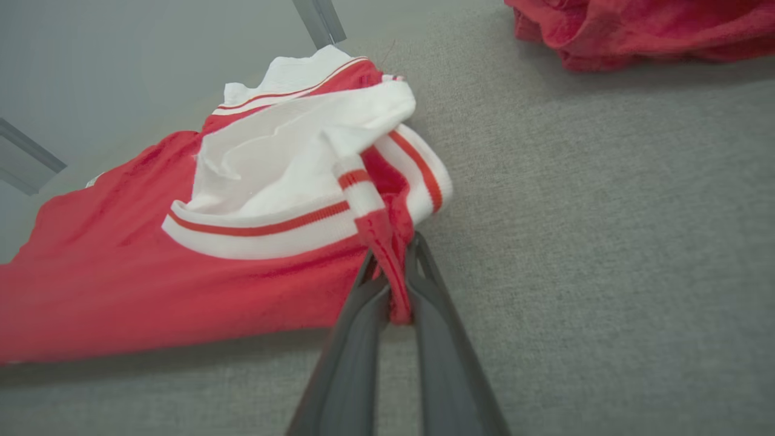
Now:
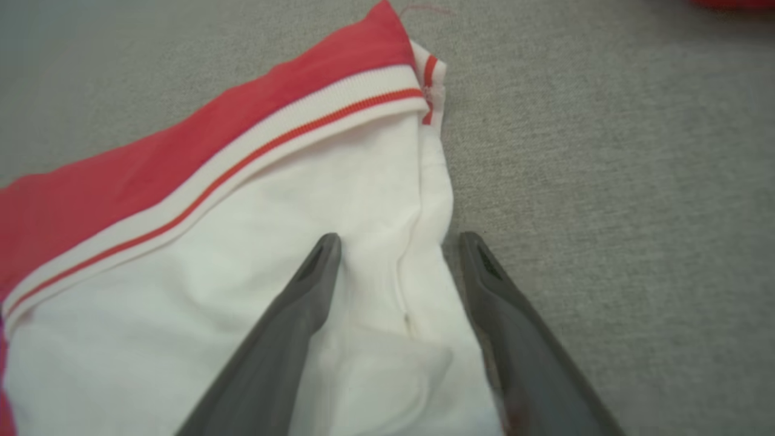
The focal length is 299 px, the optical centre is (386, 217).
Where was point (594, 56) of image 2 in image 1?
[498, 116]
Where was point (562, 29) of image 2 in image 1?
[480, 100]
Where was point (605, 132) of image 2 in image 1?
[498, 163]
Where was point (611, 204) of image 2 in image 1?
[497, 207]
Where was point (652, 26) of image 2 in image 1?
[541, 91]
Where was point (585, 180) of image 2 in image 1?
[482, 193]
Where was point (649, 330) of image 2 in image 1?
[515, 280]
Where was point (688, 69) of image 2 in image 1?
[560, 117]
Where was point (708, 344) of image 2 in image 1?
[553, 287]
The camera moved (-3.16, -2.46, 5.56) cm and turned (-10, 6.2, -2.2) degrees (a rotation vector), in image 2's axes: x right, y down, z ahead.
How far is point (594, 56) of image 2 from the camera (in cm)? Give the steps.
In image 1: (498, 116)
Lens distortion: small
Without the rotation = (498, 116) rotated by (10, -6.2, 2.2) degrees = (474, 63)
Shift in x = 474 - 594 = -120 px
Pixels from centre = 474 - 386 = 88 px
Depth = (focal length * move right - pixels from centre * move ahead) / shift = (299 * (-3.16) - 88 * 5.56) / (-120) = (-944.84 - 489.28) / (-120) = -1434.12 / (-120) = 12.0 cm
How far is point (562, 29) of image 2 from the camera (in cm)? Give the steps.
In image 1: (480, 100)
Lens distortion: small
Without the rotation = (480, 100) rotated by (10, -6.2, 2.2) degrees = (458, 43)
Shift in x = 458 - 562 = -104 px
Pixels from centre = 458 - 386 = 72 px
Depth = (focal length * move right - pixels from centre * move ahead) / shift = (299 * (-3.16) - 72 * 5.56) / (-104) = (-944.84 - 400.32) / (-104) = -1345.16 / (-104) = 12.9 cm
